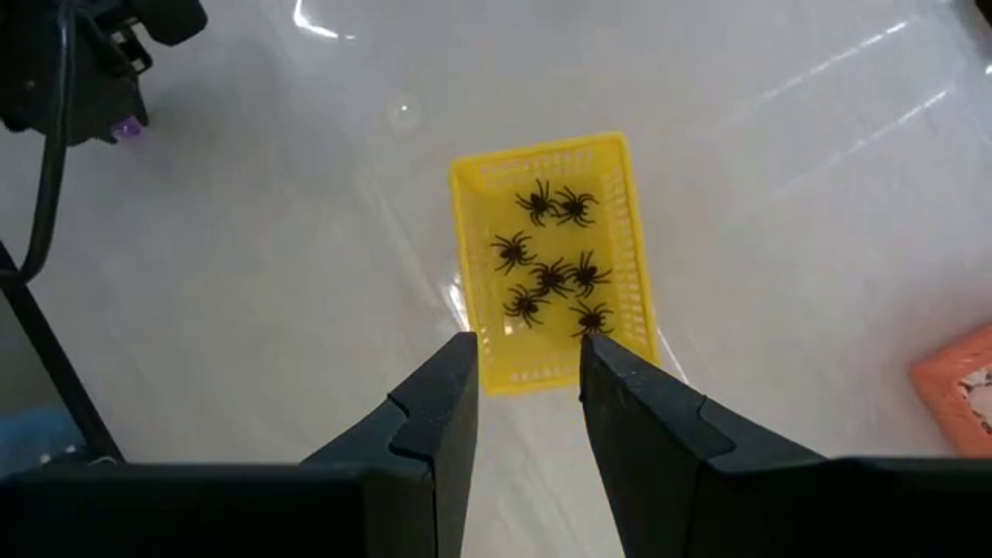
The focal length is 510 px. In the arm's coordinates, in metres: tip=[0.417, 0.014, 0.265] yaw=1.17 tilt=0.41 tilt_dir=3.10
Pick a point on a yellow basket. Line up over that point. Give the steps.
Yellow basket: at (552, 254)
Spot straight below the gripper: (561, 310)
Gap right in the image ≈ -0.007 m
Gap up in the image ≈ 0.039 m
Image right, in the arm's axes = (cos(yaw), sin(yaw)) = (cos(1.17), sin(1.17)) = (0.390, 0.921)
Image up, in the arm's axes = (-sin(yaw), cos(yaw)) = (-0.921, 0.390)
Move = gap right × image right + gap up × image up = -0.007 × (0.390, 0.921) + 0.039 × (-0.921, 0.390) = (-0.039, 0.009) m
Goal = tip + move = (0.417, 0.014) + (-0.039, 0.009) = (0.378, 0.023) m
Distance to move = √((-0.039)² + 0.009²) = 0.040 m
Already lined up (within 0.02 m)? 0.040 ≥ 0.02, so no
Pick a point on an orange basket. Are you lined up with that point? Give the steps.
Orange basket: at (960, 380)
Spot straight below the gripper: (561, 310)
Gap right in the image ≈ 0.259 m
Gap up in the image ≈ -0.045 m
Image right, in the arm's axes = (cos(yaw), sin(yaw)) = (cos(1.17), sin(1.17)) = (0.390, 0.921)
Image up, in the arm's axes = (-sin(yaw), cos(yaw)) = (-0.921, 0.390)
Move = gap right × image right + gap up × image up = 0.259 × (0.390, 0.921) + (-0.045) × (-0.921, 0.390) = (0.142, 0.221) m
Goal = tip + move = (0.417, 0.014) + (0.142, 0.221) = (0.559, 0.235) m
Distance to move = √(0.142² + 0.221²) = 0.263 m
Lined up (within 0.02 m)? 0.263 ≥ 0.02, so no
